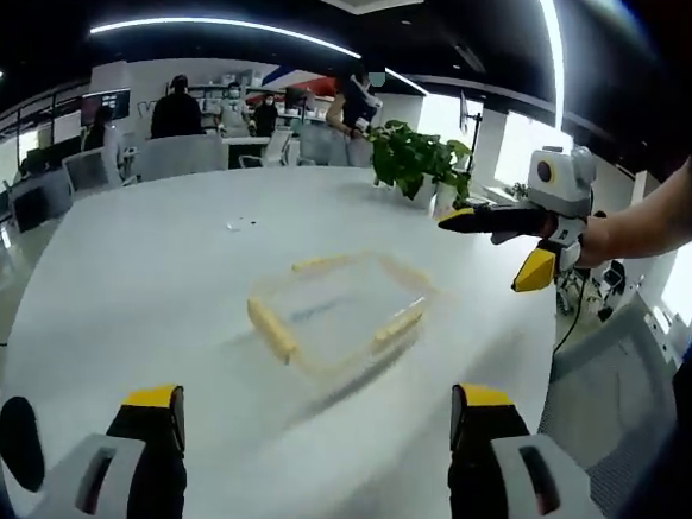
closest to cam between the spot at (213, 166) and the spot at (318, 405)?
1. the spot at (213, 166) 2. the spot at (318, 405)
2. the spot at (318, 405)

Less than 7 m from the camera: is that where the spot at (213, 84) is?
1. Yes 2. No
1. Yes

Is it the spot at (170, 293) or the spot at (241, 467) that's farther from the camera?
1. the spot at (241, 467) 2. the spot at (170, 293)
2. the spot at (170, 293)

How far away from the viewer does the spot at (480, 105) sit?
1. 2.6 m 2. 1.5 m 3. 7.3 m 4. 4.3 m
4. 4.3 m

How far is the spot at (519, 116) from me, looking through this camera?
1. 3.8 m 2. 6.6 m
1. 3.8 m

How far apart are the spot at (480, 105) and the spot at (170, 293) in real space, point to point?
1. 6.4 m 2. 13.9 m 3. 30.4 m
1. 6.4 m

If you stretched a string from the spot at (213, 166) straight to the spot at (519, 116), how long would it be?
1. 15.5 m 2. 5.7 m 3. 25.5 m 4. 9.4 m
2. 5.7 m

